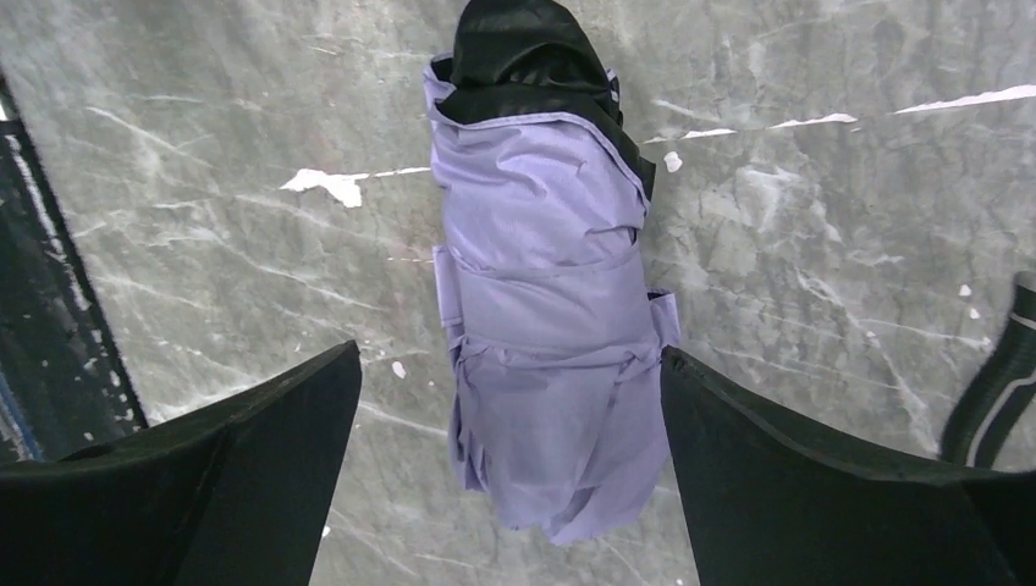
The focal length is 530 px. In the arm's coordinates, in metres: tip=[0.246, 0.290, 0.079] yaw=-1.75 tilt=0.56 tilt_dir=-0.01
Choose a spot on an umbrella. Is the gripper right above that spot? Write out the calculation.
Umbrella: at (558, 324)
Going straight down, the gripper lands at: (512, 342)
Error right in the picture ≈ 0.014 m
Error up in the picture ≈ 0.007 m
Picture right, in the arm's axes = (cos(yaw), sin(yaw)) = (cos(-1.75), sin(-1.75)) = (-0.178, -0.984)
Picture up, in the arm's axes = (-sin(yaw), cos(yaw)) = (0.984, -0.178)
Move = error right × picture right + error up × picture up = 0.014 × (-0.178, -0.984) + 0.007 × (0.984, -0.178) = (0.004, -0.015) m
New position = tip + move = (0.246, 0.290) + (0.004, -0.015) = (0.250, 0.275) m
Distance to move = √(0.004² + (-0.015)²) = 0.016 m
Lined up (within 0.02 m)? 0.016 < 0.02, so yes
